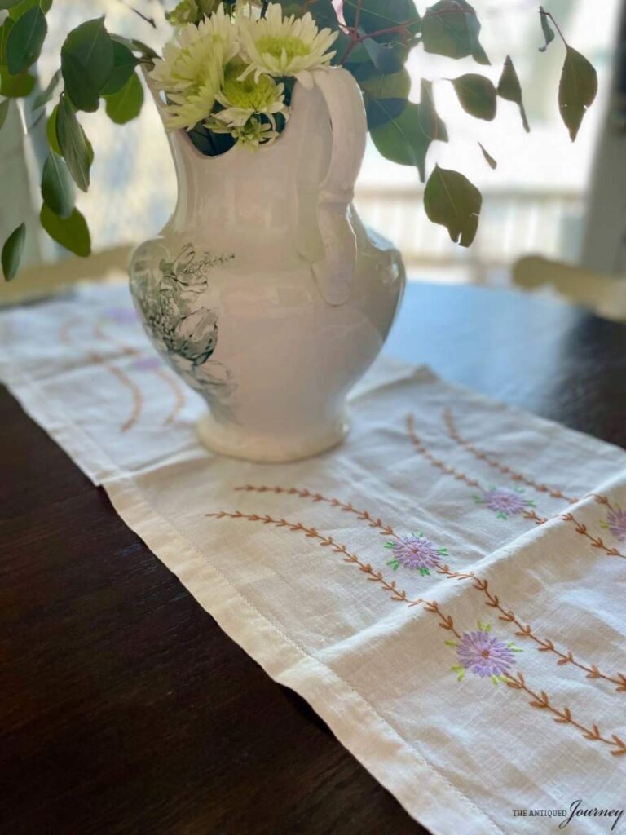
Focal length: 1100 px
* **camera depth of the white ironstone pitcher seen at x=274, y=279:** 32.0in
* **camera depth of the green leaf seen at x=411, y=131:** 32.5in
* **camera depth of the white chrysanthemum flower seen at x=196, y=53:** 29.5in
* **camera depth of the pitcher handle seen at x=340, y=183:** 30.1in
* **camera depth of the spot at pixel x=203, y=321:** 32.3in
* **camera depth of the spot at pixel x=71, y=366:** 43.0in
